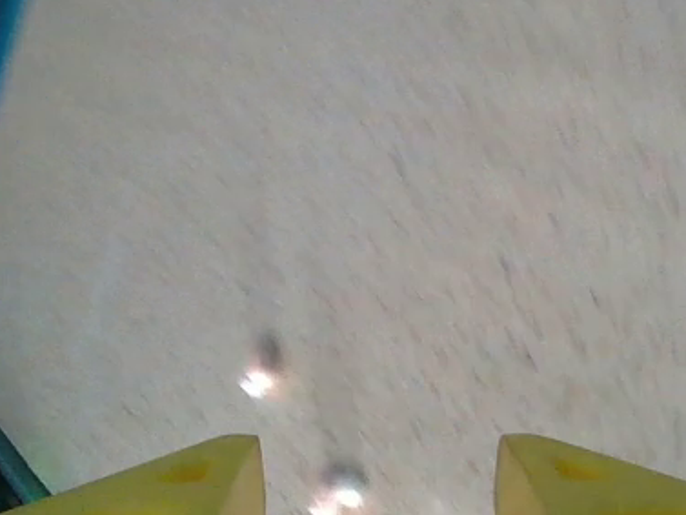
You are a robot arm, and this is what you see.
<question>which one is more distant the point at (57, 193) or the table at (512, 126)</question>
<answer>The point at (57, 193)</answer>
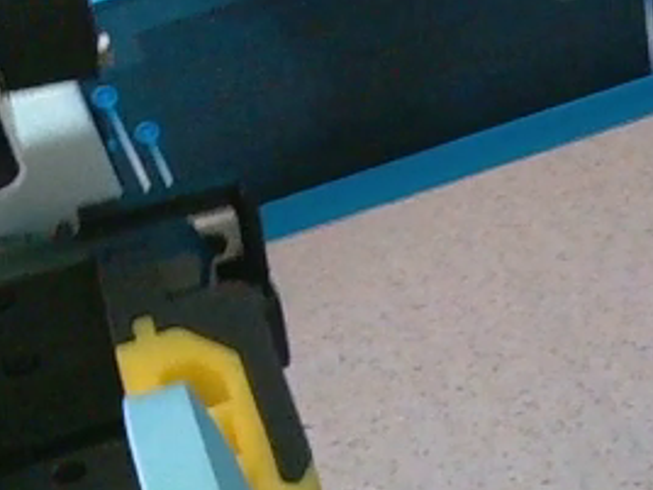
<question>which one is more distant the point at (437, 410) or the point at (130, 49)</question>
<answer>The point at (130, 49)</answer>
